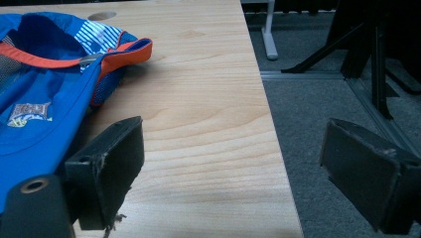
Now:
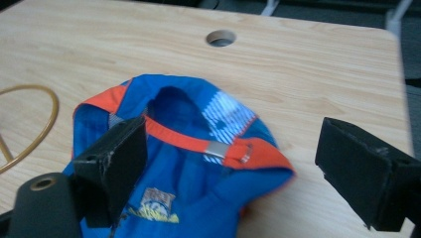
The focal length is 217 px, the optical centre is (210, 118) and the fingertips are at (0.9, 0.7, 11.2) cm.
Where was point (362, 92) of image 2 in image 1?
[218, 23]
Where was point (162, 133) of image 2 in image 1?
[32, 59]
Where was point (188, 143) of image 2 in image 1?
[62, 64]
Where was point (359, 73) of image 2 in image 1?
[215, 16]
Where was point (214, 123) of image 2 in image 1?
[88, 45]
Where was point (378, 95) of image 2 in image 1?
[228, 23]
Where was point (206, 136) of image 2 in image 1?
[81, 56]
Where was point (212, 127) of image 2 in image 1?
[87, 50]
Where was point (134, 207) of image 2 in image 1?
[2, 123]
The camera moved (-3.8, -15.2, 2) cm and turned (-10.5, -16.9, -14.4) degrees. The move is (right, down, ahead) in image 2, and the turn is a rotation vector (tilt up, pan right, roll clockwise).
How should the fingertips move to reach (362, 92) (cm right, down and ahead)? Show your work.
Match in image 1: (218, 23)
Lens distortion: small
With the camera's turn undone = (218, 23) rotated by (10.5, 16.9, 14.4) degrees = (324, -24)
Parallax in y = -24 - 92 = -116 px
Pixels from centre = -24 - 118 = -142 px
Depth = (focal length * move down - pixels from centre * move ahead) / parallax = (217 * (-15.2) - (-142) * 2) / (-116) = (-3298.4 - (-284)) / (-116) = -3014.4 / (-116) = 26.0 cm
Right of the camera: about 18.5 cm
Down from the camera: about -3.2 cm
From the fingertips = (right, down, depth) - fingertips = (18.5, -3.2, 26.0) - (0.9, 0.7, 11.2) = (17.6, -3.9, 14.8) cm
Between the fingers? no
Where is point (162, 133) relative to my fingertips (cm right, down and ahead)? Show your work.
Match in image 1: (32, 59)
Lens distortion: small
With the camera's turn undone = (32, 59) rotated by (10.5, 16.9, 14.4) degrees = (133, -5)
Parallax in y = -5 - 133 = -138 px
Pixels from centre = -5 - 118 = -123 px
Depth = (focal length * move down - pixels from centre * move ahead) / parallax = (217 * (-15.2) - (-123) * 2) / (-138) = (-3298.4 - (-246)) / (-138) = -3052.4 / (-138) = 22.1 cm
Right of the camera = (x - centre x) * depth / focal length = (162 - 210) * 22.1 / 217 = -4.9 cm
Down from the camera = (y - centre y) * depth / focal length = (133 - 118) * 22.1 / 217 = 1.5 cm
From the fingertips = (right, down, depth) - fingertips = (-4.9, 1.5, 22.1) - (0.9, 0.7, 11.2) = (-5.8, 0.8, 10.9) cm
Between the fingers? no
